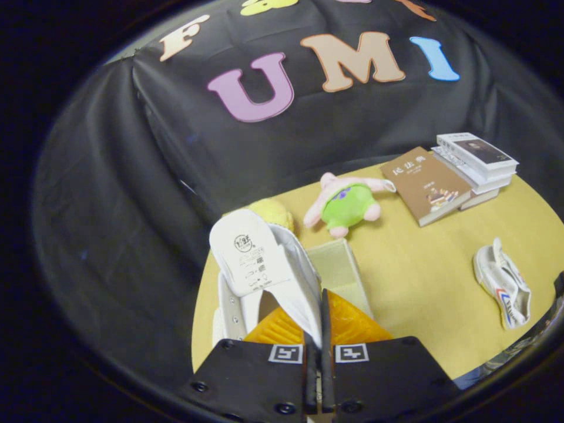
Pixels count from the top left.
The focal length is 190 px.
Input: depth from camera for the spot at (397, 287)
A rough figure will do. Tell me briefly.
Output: About 302 mm.
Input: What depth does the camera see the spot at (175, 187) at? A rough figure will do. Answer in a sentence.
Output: I'd estimate 835 mm.
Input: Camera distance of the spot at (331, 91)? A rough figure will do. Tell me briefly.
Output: 582 mm from the camera.
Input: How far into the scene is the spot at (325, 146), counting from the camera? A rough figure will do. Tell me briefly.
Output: Roughly 757 mm.
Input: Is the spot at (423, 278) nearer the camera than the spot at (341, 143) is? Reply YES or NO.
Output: YES.
